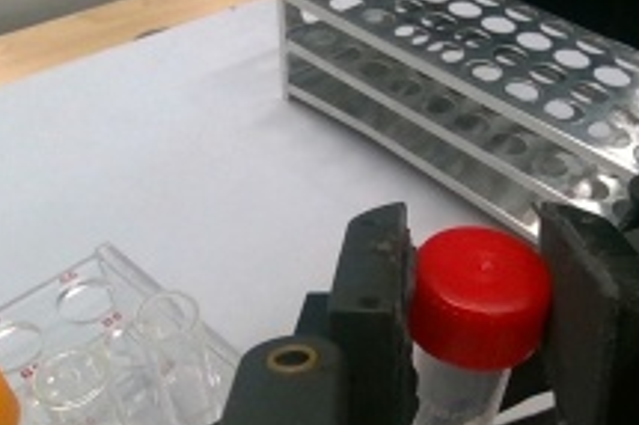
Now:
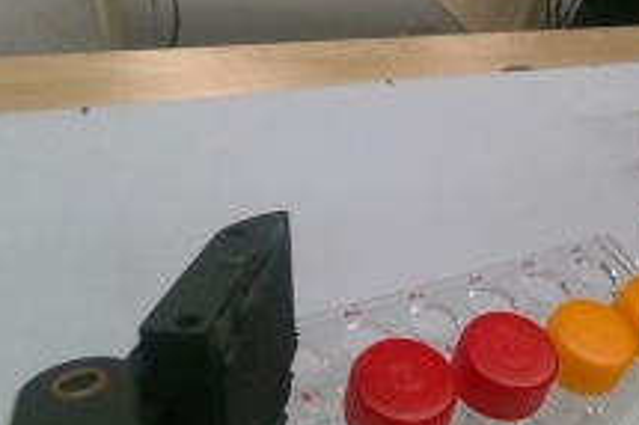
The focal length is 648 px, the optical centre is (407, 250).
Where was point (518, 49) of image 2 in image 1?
[153, 9]
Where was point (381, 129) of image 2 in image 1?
out of view
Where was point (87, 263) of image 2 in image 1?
out of view
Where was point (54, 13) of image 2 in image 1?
out of view
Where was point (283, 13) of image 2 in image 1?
out of view
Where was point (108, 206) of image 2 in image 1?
out of view
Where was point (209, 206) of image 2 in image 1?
out of view
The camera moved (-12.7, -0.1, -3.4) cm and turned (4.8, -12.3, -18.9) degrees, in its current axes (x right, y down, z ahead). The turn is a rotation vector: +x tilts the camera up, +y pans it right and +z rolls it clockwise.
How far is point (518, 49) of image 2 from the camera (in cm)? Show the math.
Same point in image 1: (153, 9)
Lens distortion: small
Without the rotation = (153, 9) rotated by (-4.8, 12.3, 18.9) degrees = (381, 36)
Parallax in x = 381 − 518 = -137 px
Pixels from centre = 381 − 407 = -26 px
Depth = (focal length × move right − pixels from centre × move ahead) ÷ parallax = (648 × (-12.7) − (-26) × (-3.4)) ÷ (-137) = (-8229.6 − 88.4) ÷ (-137) = -8318 ÷ (-137) = 60.7 cm
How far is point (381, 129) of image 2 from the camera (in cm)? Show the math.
Same point in image 1: out of view, so can't triangulate
Estimated depth ≈ 41.5 cm
